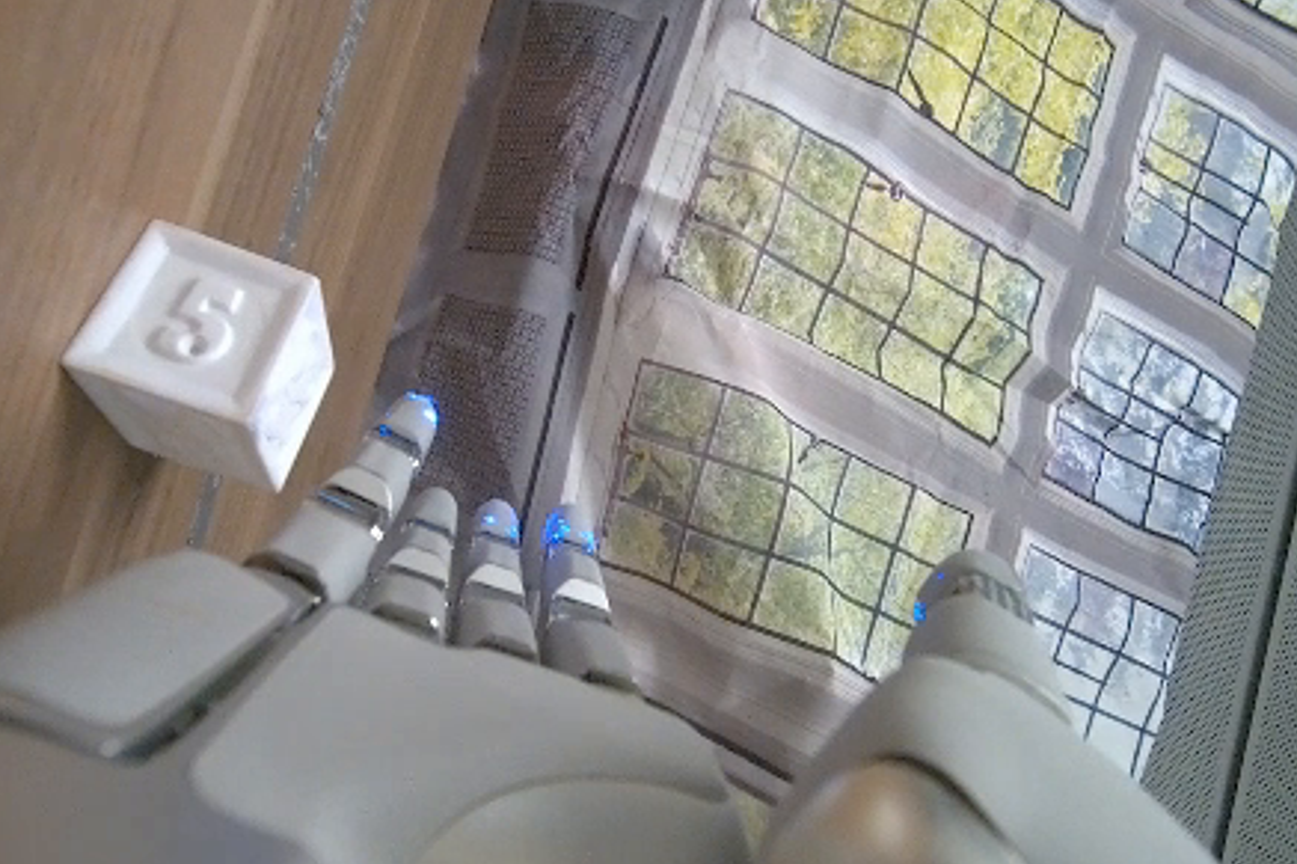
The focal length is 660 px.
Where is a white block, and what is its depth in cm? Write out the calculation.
Location: (197, 357)
Edges: (163, 457), (240, 251)
Apparent size = sqrt((240 - 163)^2 + (457 - 251)^2) = 220 px
Physical size: about 6.9 cm
Distance from the camera = focal length * physical size / apparent size = 660 * 6.9 / 220 = 20.7 cm
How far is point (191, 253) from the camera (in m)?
0.208
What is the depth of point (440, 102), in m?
0.507
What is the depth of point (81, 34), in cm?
16.2
